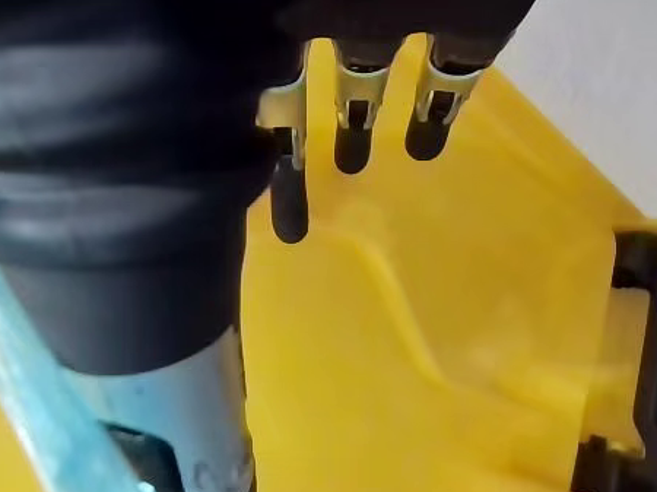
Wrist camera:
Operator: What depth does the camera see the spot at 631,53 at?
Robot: 33.3 centimeters
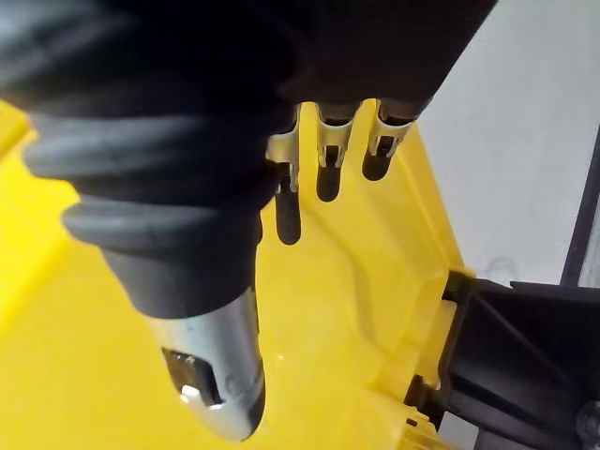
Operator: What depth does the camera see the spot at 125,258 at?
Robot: 5.2 centimeters
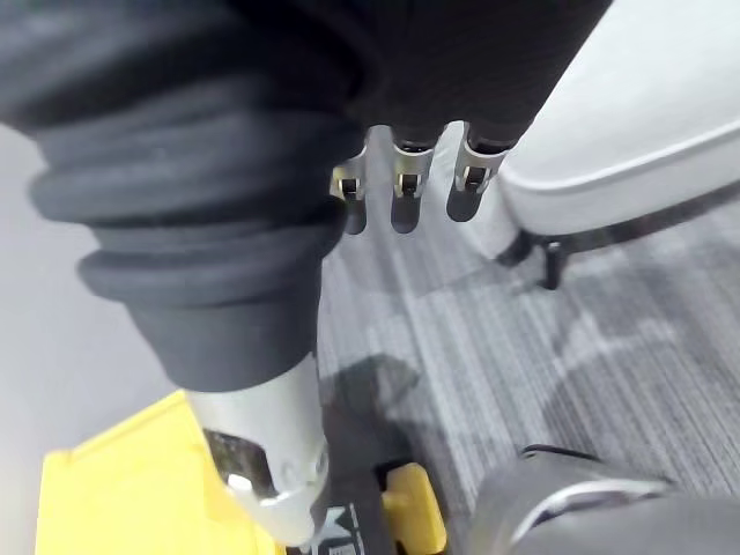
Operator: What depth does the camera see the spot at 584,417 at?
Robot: 50.1 centimeters
